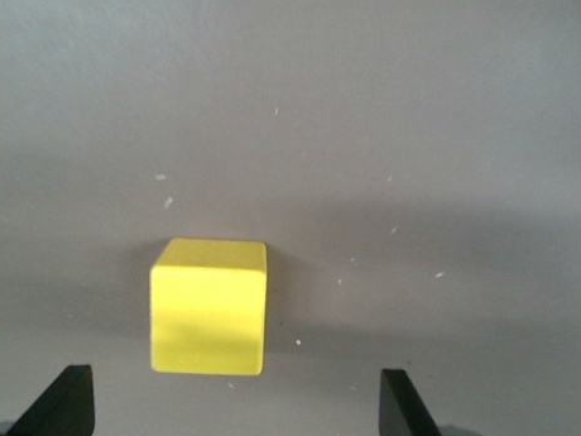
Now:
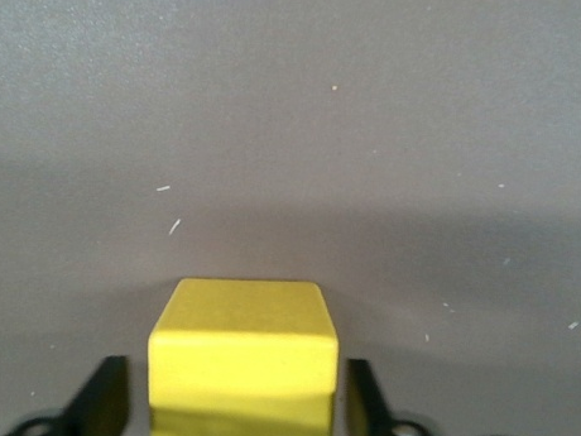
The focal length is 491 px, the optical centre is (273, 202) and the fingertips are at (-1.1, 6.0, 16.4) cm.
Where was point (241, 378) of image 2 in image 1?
[209, 294]
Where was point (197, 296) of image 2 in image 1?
[182, 248]
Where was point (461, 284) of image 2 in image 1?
[363, 246]
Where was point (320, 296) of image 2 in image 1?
[264, 250]
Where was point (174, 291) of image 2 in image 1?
[167, 245]
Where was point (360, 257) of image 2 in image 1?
[294, 226]
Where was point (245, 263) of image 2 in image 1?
[216, 228]
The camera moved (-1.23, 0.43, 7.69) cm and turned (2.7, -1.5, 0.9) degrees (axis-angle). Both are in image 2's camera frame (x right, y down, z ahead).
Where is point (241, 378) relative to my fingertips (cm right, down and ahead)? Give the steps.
Match in image 1: (209, 294)
Lens distortion: small
Corrected for the turn = (209, 294) rotated by (-2.7, 1.5, -0.9) degrees = (223, 319)
Disparity in y = 319 - 378 = -59 px
Pixels from centre = 319 - 202 = 117 px
Depth = (focal length · move down - pixels from centre · move ahead) / disparity = (491 · 0.43 - 117 · 7.69) / (-59) = (211.13 - 899.73) / (-59) = -688.6 / (-59) = 11.7 cm
Right of the camera = (x - centre x) · depth / focal length = (241 - 273) · 11.7 / 491 = -0.8 cm
Down from the camera = (y - centre y) · depth / focal length = (378 - 202) · 11.7 / 491 = 4.2 cm
From the fingertips = (right, down, depth) - fingertips = (-0.8, 4.2, 11.7) - (-1.1, 6.0, 16.4) = (0.3, -1.8, -4.7) cm
Would closing now pinch that exact spot? no
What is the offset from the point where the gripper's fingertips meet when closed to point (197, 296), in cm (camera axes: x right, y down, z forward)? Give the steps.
Match in image 1: (182, 248)
Lens distortion: small
Corrected for the turn = (182, 248) rotated by (-2.7, 1.5, -0.9) degrees = (196, 273)
Disparity in y = 273 - 296 = -23 px
Pixels from centre = 273 - 202 = 71 px
Depth = (focal length · move down - pixels from centre · move ahead) / disparity = (491 · 0.43 - 71 · 7.69) / (-23) = (211.13 - 545.99) / (-23) = -334.86 / (-23) = 14.6 cm
Right of the camera = (x - centre x) · depth / focal length = (197 - 273) · 14.6 / 491 = -2.3 cm
Down from the camera = (y - centre y) · depth / focal length = (296 - 202) · 14.6 / 491 = 2.8 cm
From the fingertips = (right, down, depth) - fingertips = (-2.3, 2.8, 14.6) - (-1.1, 6.0, 16.4) = (-1.2, -3.2, -1.8) cm
Would closing now pinch that exact spot? no
